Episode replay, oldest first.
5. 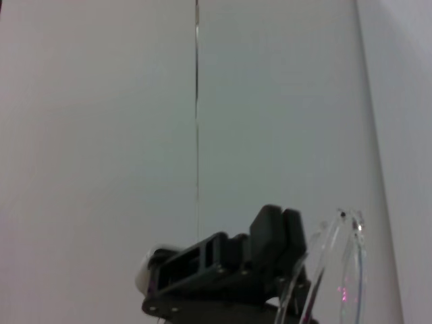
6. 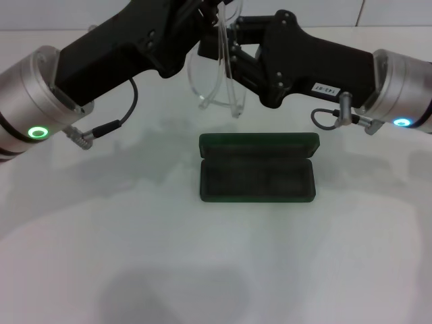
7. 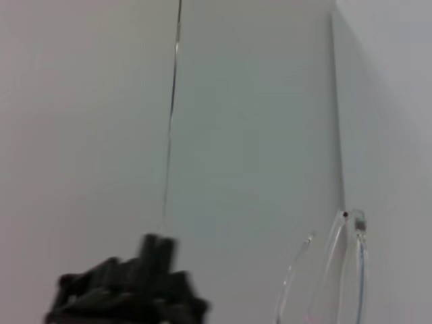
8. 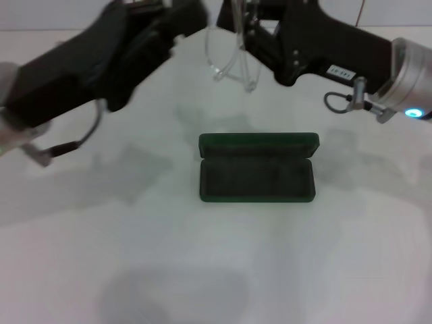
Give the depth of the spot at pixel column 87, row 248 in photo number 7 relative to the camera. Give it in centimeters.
68.7 cm
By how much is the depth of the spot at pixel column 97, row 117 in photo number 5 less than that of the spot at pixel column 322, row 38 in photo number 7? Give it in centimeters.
16.9 cm
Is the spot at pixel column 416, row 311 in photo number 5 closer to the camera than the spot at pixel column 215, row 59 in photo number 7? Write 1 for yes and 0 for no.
1
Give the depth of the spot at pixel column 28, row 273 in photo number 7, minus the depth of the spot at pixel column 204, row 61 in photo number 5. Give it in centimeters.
-12.5 cm
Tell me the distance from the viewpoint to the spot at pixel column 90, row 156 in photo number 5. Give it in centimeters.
71.3 cm
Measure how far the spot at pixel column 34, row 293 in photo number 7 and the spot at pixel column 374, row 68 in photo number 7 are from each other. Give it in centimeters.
69.3 cm
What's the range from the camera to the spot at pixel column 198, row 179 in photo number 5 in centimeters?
73.6 cm
